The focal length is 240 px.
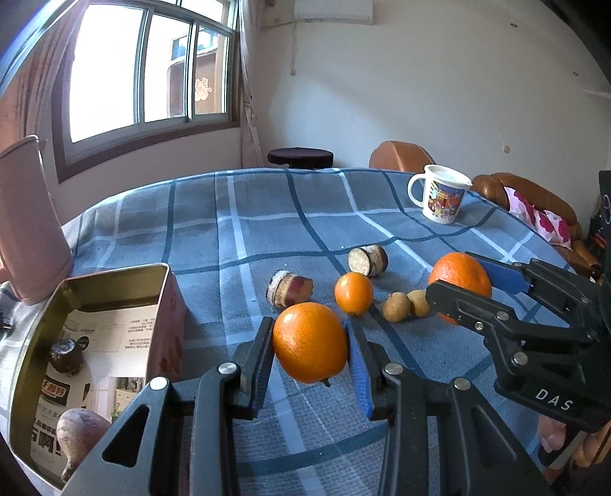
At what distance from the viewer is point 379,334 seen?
0.615 ft

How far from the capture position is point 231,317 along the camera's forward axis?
7.73 inches

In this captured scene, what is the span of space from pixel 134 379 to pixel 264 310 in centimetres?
13.1

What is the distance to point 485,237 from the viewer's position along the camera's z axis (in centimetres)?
34.8

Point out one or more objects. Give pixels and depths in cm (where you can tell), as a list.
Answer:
- open gold-and-pink metal tin (91, 336)
- white cartoon-print mug (438, 198): 37.9 cm
- dark brown chunk (66, 352)
- reddish-brown sweet potato (80, 435)
- blue plaid tablecloth (244, 228): 31.3 cm

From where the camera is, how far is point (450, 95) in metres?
1.662

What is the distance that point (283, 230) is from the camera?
328 millimetres

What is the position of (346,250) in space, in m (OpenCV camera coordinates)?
(0.050, -0.016, 0.300)

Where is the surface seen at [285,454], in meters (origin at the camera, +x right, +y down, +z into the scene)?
(-0.013, 0.114, 0.105)

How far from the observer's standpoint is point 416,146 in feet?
4.305

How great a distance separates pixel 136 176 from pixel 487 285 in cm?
149.4

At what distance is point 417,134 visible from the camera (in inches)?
79.67

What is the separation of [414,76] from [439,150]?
2.832 ft

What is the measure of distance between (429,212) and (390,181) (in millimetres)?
105

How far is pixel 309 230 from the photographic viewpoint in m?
0.340

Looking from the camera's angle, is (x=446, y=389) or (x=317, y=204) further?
(x=317, y=204)

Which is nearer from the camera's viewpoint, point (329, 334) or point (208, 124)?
point (329, 334)

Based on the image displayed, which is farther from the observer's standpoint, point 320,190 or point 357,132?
point 357,132
